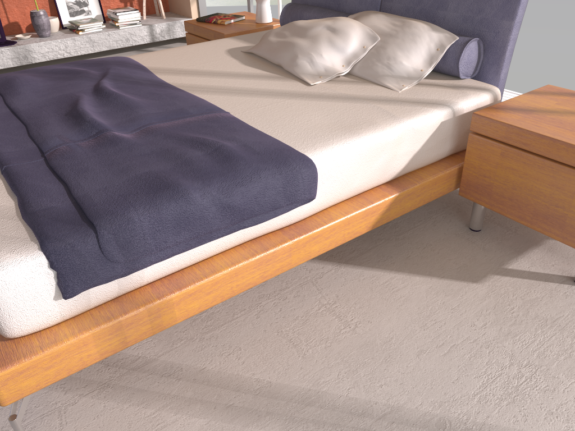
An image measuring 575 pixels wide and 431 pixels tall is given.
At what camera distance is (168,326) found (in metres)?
1.57

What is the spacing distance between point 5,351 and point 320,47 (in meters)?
1.91

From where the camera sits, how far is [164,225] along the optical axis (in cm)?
144

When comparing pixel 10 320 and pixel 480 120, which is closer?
pixel 10 320

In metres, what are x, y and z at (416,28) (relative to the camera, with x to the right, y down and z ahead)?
(0.63, -0.91, 2.42)

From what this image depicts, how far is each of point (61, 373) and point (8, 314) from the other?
229 mm

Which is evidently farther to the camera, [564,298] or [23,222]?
[564,298]

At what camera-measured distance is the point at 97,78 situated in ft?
8.17

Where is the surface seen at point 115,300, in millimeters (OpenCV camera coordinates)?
(-520, 258, 1508)

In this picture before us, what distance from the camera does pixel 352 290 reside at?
77.9 inches

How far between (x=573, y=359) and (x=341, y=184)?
977mm

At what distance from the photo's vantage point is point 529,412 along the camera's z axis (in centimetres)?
149

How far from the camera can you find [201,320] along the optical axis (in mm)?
1860

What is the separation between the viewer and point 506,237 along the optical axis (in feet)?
7.38

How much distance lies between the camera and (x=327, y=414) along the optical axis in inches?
59.2

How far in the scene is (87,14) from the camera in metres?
5.29

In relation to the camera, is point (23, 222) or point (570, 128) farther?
point (570, 128)

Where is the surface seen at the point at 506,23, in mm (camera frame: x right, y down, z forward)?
(1003, -880, 2284)

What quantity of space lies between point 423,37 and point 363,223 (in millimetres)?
1042

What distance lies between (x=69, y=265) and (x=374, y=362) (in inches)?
39.4

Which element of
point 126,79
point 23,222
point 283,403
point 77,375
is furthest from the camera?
point 126,79

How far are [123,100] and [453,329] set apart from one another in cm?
161

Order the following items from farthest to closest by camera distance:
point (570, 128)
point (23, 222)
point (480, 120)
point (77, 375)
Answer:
point (480, 120) → point (570, 128) → point (77, 375) → point (23, 222)
